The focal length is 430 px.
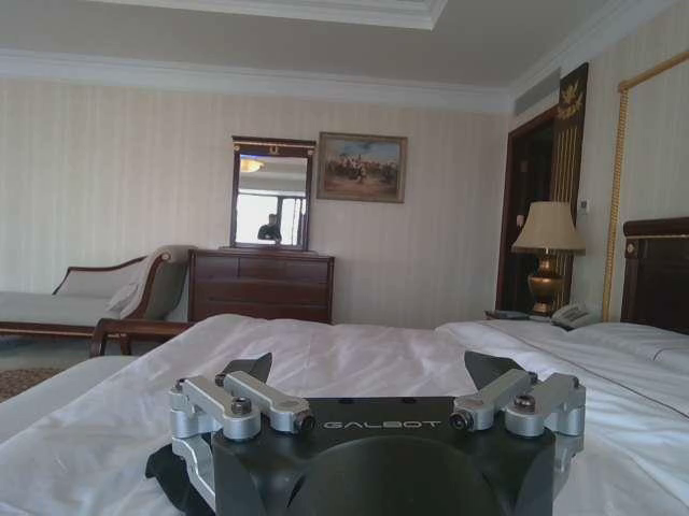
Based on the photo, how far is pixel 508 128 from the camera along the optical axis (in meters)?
3.871

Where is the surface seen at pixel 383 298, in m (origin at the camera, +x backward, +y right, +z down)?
(-3.910, 0.350, 0.312)

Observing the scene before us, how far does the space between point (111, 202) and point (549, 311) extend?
3599mm

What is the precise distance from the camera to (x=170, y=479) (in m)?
0.598

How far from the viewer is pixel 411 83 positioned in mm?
3808

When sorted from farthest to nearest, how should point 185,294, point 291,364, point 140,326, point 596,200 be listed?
point 185,294 → point 596,200 → point 140,326 → point 291,364

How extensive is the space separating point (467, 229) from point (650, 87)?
6.226ft

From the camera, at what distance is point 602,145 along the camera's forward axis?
2.526 meters

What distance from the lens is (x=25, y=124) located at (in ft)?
11.943

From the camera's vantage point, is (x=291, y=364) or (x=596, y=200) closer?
(x=291, y=364)

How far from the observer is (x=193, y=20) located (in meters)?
2.929

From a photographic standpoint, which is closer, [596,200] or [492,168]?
[596,200]

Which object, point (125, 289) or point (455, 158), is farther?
point (455, 158)

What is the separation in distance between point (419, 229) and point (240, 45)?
2119 millimetres

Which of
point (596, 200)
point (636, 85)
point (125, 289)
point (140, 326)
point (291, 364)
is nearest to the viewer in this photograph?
point (291, 364)

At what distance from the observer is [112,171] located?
3.705 m

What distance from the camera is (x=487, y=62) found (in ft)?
11.003

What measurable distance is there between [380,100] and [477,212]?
4.421ft

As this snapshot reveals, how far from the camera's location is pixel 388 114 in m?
3.829

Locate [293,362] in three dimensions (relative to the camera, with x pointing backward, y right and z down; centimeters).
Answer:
(-123.8, -15.2, 28.7)

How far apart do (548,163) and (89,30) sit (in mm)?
3633

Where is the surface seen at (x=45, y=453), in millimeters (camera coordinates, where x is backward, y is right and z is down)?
(-641, -455, 287)

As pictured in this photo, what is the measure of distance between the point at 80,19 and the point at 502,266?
3.829 meters
